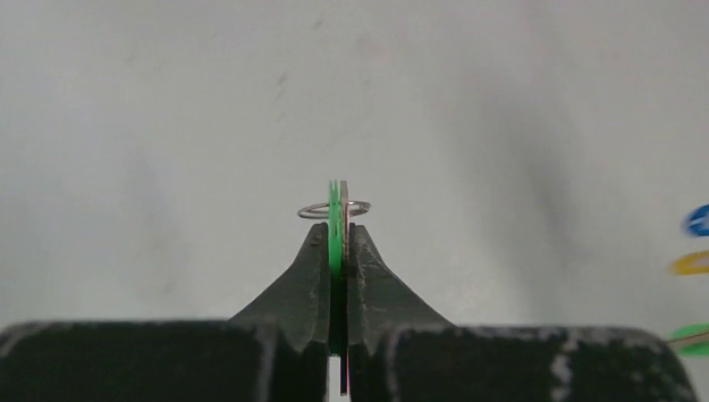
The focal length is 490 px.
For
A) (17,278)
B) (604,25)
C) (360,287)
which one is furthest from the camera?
(604,25)

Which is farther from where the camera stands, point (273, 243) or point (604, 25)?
point (604, 25)

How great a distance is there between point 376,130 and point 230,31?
121 millimetres

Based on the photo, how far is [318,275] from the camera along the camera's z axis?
0.341ft

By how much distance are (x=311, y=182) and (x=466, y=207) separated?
108 mm

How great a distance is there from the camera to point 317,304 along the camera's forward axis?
0.089 m

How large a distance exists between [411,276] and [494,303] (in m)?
0.059

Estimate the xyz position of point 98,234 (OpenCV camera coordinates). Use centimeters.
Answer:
(-16.2, 2.1, 30.7)

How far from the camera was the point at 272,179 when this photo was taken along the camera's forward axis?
323mm

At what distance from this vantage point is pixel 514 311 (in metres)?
0.334

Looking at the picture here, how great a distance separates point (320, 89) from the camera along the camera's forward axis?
0.333 meters

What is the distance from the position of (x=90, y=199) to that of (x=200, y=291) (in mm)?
92

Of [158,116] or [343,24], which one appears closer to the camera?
[158,116]

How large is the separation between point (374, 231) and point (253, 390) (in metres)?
0.295

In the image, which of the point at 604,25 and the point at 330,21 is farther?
the point at 604,25

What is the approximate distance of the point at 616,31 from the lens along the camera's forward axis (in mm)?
365

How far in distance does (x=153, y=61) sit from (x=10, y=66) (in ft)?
0.300

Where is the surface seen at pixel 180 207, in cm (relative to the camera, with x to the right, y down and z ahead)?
(-11.2, 0.4, 31.4)

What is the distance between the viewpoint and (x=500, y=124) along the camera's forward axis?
0.347 metres

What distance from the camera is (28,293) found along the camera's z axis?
0.298m

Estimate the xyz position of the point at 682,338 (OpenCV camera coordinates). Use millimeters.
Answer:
(229, 96, 347)

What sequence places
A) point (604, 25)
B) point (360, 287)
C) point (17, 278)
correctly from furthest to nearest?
1. point (604, 25)
2. point (17, 278)
3. point (360, 287)

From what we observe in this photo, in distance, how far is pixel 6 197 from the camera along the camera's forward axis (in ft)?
0.991
